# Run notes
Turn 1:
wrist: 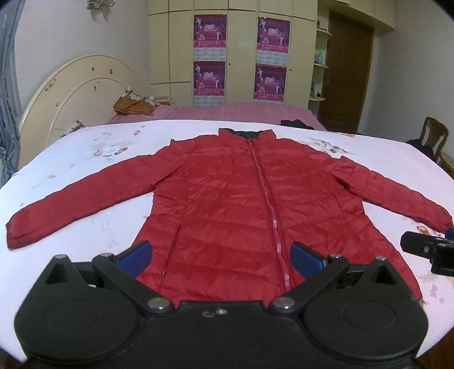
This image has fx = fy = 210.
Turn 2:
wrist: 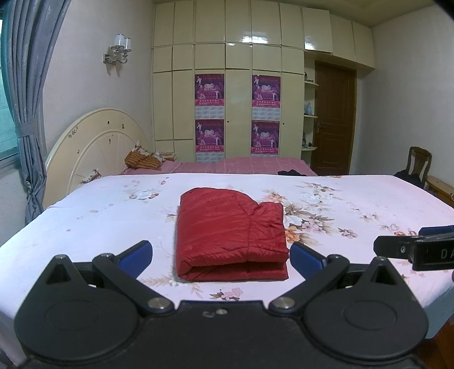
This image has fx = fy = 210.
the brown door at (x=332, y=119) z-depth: 3.05 m
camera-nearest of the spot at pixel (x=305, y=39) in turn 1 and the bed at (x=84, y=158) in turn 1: The bed at (x=84, y=158) in turn 1
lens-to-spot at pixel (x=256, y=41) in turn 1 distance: 2.02 m
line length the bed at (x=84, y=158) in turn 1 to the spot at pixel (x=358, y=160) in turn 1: 0.88 m
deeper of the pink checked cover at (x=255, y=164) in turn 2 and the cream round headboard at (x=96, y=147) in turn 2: The pink checked cover
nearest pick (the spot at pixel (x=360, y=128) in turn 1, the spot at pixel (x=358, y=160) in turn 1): The spot at pixel (x=358, y=160) in turn 1
